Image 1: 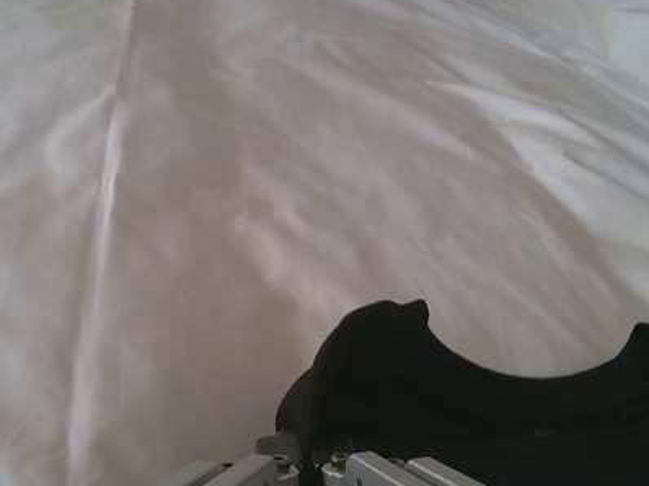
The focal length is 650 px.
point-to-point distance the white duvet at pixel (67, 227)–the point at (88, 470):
6.4 inches.
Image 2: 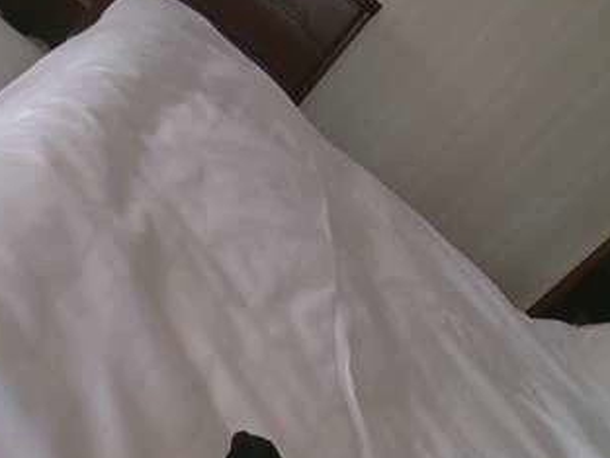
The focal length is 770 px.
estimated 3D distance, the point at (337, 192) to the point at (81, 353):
29.7 inches.
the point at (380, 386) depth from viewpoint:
24.4 inches.
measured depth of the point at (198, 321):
19.3 inches.
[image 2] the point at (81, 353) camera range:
14.5 inches.
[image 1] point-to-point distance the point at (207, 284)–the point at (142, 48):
12.7 inches.
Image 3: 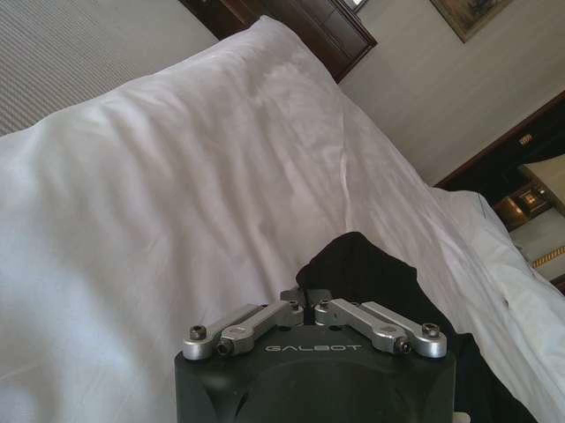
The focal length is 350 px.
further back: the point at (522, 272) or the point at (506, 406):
The point at (522, 272).
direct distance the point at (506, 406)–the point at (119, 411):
21.6 inches.
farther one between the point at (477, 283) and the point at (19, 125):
The point at (477, 283).
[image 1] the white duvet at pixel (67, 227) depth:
13.8 inches.
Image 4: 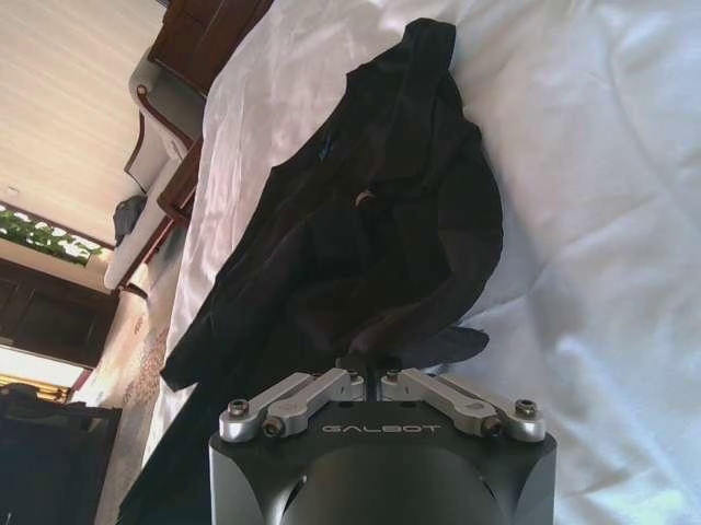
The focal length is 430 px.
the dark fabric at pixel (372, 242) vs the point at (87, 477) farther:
The point at (87, 477).
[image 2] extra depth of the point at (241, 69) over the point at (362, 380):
27.4 inches.
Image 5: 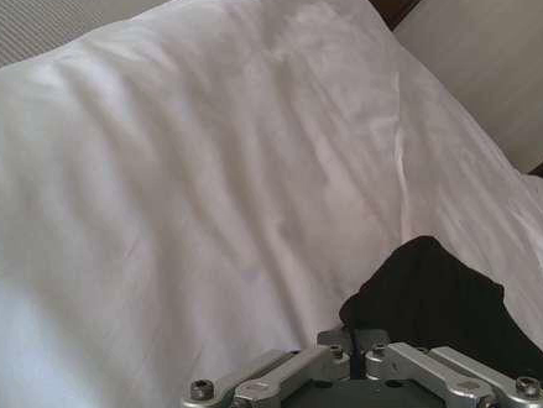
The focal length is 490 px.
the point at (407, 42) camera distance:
127.5 inches.
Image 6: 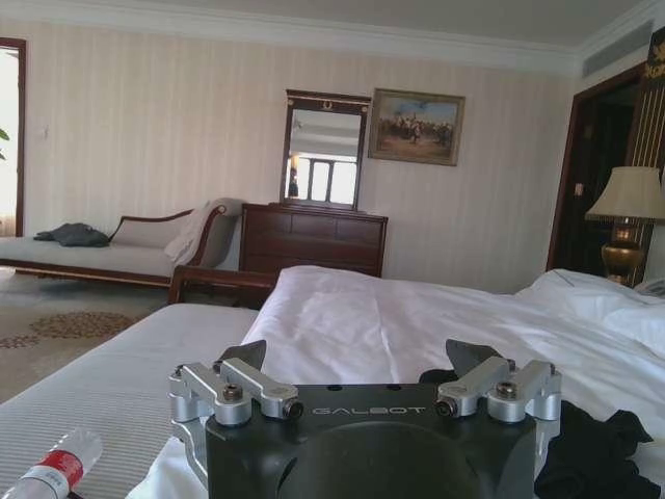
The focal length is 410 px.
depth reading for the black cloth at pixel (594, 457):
19.2 inches.
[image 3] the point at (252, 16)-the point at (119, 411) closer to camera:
The point at (119, 411).
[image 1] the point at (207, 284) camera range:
13.7 inches.
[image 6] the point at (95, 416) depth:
31.9 inches.
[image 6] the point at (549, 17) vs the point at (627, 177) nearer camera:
The point at (627, 177).
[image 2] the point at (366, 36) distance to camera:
132.4 inches.
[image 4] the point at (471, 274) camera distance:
10.9 inches.
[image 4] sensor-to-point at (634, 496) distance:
8.0 inches.
